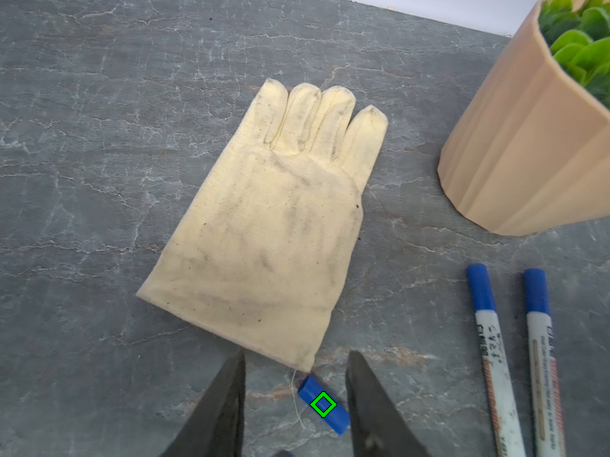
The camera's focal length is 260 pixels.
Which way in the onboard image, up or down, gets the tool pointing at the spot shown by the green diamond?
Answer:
Direction: down.
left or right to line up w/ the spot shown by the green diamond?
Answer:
right
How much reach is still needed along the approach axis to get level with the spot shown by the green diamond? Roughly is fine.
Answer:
Something like 4 centimeters.
